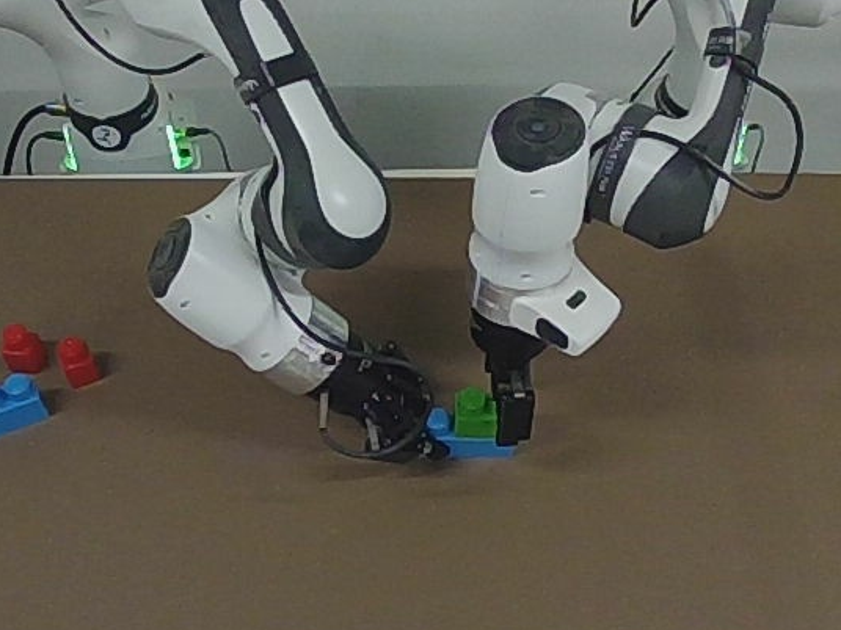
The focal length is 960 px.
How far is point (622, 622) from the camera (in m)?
0.90
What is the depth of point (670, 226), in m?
0.75
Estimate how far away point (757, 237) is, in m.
1.18
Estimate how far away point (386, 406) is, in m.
0.93
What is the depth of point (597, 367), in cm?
107.6
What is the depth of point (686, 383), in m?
1.07
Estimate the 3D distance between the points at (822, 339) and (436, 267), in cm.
45.2
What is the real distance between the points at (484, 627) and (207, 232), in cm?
43.8
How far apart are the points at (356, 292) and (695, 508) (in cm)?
45.0
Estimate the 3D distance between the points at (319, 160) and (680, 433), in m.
0.50
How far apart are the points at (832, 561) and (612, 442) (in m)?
0.24
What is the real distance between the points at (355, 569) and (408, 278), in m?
0.37
